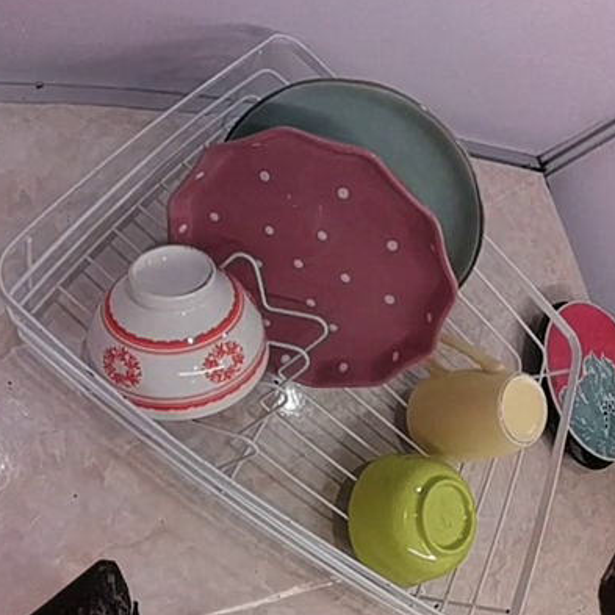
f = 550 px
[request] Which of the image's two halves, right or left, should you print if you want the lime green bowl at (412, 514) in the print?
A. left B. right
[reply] B.
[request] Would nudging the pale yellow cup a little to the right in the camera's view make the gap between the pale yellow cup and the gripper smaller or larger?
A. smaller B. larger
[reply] B.
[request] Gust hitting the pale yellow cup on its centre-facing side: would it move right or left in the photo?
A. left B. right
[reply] B.
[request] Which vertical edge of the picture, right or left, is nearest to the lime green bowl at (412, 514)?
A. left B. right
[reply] B.
